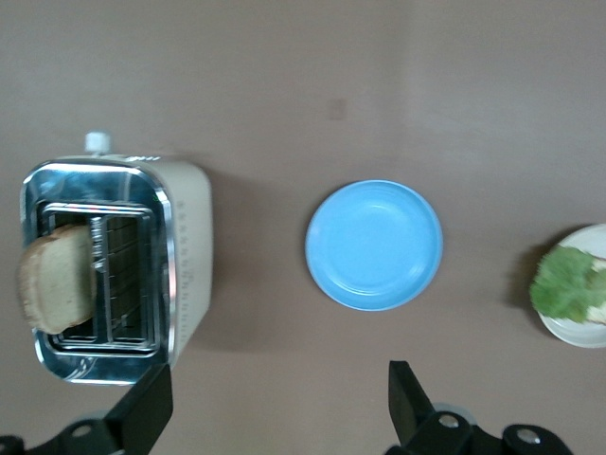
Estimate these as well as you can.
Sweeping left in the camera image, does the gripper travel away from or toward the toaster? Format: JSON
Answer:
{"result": "toward"}
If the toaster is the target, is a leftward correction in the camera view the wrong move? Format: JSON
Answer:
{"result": "no"}
